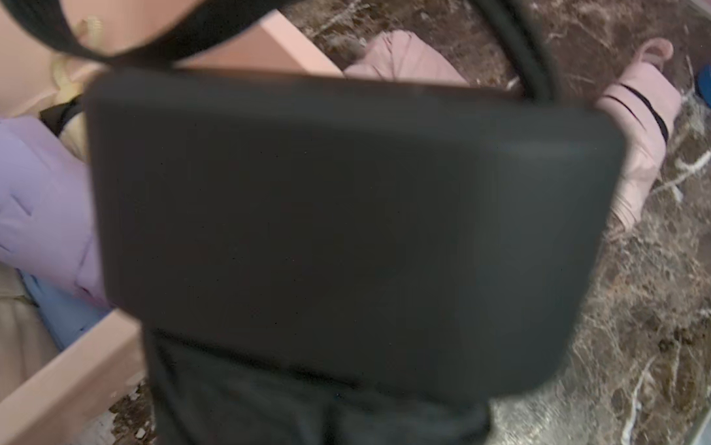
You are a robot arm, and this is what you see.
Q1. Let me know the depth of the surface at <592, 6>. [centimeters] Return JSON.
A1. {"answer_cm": 47}

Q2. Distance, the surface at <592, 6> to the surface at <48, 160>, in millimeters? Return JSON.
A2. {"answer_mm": 502}

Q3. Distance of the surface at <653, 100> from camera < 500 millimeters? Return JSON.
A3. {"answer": true}

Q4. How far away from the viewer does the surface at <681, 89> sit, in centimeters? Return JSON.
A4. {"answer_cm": 44}

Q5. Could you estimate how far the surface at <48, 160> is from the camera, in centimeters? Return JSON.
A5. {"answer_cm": 21}

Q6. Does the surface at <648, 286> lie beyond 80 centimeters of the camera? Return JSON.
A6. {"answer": false}

